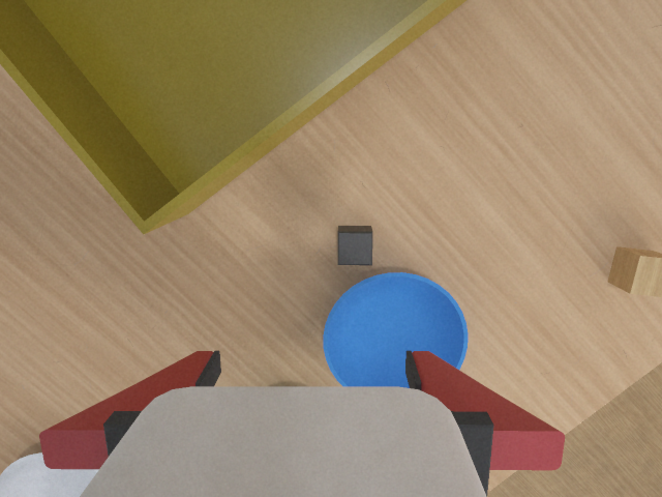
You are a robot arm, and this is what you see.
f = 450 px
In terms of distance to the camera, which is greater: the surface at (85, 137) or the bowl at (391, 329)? Between the surface at (85, 137) and the bowl at (391, 329), the one lying at greater depth is the bowl at (391, 329).
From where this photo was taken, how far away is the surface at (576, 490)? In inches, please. In camera coordinates, the surface at (576, 490) has a depth of 47.2 in.
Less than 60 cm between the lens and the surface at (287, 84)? Yes
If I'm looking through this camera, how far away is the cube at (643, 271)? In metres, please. The estimated depth of the cube at (643, 271) from the camera is 0.310 m.
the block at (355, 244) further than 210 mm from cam Yes
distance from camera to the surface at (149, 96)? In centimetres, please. The camera is separated from the surface at (149, 96) by 31.8 cm.
